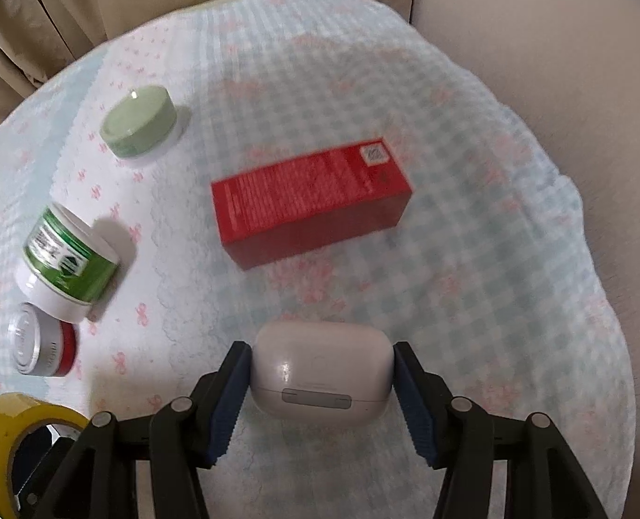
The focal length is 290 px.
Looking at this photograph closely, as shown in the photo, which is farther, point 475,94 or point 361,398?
point 475,94

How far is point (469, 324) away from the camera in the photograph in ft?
0.501

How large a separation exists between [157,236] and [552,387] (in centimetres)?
29.6

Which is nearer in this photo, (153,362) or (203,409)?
(203,409)

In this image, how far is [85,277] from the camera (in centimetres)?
13.4

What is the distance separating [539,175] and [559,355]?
157 mm

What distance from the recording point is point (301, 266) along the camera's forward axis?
0.169 meters

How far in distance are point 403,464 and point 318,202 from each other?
0.150 m

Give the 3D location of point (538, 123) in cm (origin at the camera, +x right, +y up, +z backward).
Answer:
(34.9, 22.6, -32.1)

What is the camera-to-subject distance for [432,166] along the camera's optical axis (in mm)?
196

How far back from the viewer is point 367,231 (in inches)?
6.79

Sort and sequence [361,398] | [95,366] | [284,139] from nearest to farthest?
[361,398], [95,366], [284,139]

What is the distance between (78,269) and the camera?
128mm

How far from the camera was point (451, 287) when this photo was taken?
16.2 centimetres

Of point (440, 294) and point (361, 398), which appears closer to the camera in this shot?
point (361, 398)

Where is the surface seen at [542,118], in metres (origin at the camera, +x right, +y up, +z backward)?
(0.350, 0.230, -0.309)

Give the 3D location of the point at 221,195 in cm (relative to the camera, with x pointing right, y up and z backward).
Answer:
(-5.2, 3.5, -14.4)

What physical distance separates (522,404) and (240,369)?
17.1cm

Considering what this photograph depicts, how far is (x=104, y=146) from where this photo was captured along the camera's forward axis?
21.8 cm

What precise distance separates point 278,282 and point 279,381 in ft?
0.245

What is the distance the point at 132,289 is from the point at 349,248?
0.484 ft

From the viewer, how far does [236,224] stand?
139mm

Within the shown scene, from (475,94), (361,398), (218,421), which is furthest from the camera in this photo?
(475,94)
